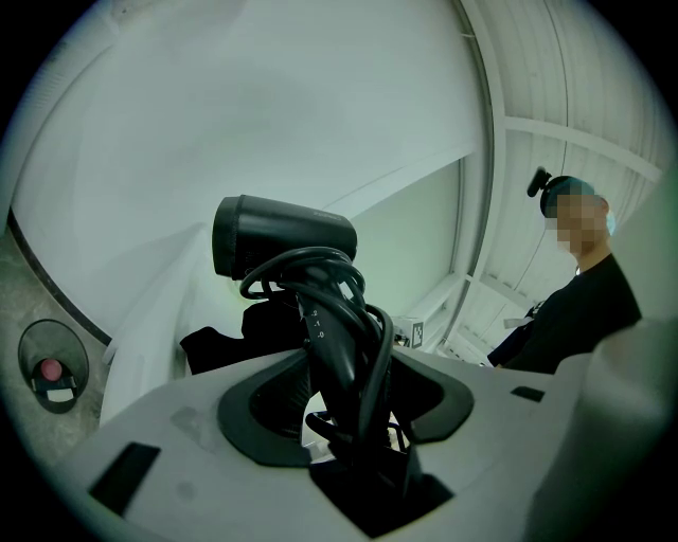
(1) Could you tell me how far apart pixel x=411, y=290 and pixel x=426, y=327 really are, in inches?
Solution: ~58.8 inches.
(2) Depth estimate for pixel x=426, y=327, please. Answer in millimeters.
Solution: ~2556 millimeters.
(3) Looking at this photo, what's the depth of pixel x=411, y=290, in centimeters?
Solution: ~157.7 centimeters.
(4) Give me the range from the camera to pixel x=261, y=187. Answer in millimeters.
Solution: ~414 millimeters.
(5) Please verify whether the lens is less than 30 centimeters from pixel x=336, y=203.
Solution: No.
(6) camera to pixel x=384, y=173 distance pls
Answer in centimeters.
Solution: ~59.1 centimeters.
